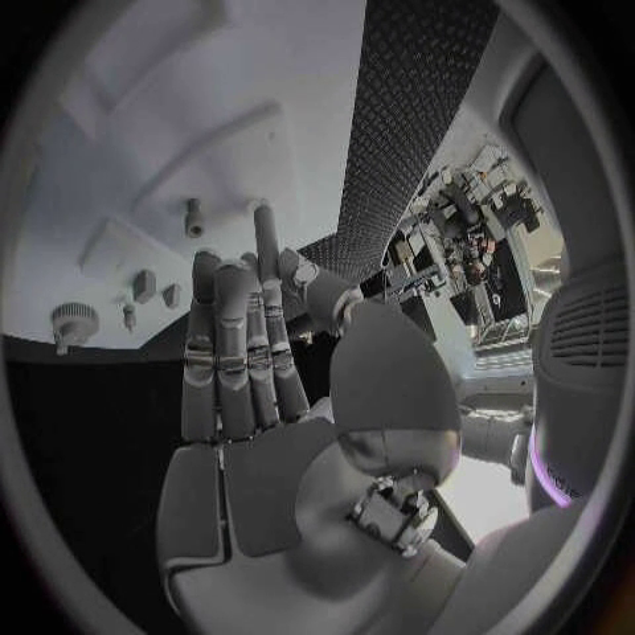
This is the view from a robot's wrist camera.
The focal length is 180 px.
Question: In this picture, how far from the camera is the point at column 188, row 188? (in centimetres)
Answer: 8 centimetres or so.

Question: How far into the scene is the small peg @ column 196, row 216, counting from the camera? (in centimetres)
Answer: Approximately 9 centimetres.

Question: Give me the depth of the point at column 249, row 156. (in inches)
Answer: That's 4 inches.

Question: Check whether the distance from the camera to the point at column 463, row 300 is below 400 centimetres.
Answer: Yes

